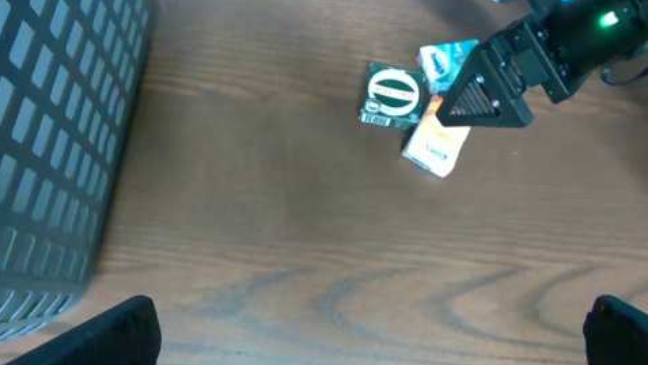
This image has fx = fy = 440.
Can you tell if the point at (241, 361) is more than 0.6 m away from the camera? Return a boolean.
false
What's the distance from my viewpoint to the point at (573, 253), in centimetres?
The camera is 44.8 cm from the point at (573, 253).
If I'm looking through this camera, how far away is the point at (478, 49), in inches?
11.6 in from the camera.
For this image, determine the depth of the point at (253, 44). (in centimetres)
It's about 50.9 cm away.
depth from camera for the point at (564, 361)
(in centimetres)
Close to 41.6 cm.
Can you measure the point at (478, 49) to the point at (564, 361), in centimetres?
I'd say 32.3 cm.
